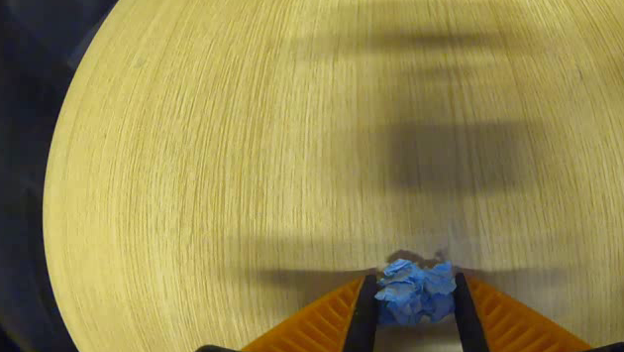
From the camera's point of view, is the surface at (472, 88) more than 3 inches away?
yes
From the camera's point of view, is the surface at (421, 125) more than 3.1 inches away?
yes
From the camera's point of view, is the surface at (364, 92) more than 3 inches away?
yes
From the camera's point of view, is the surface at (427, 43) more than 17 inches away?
no
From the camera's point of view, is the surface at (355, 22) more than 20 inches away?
no
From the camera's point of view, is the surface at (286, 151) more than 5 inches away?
yes
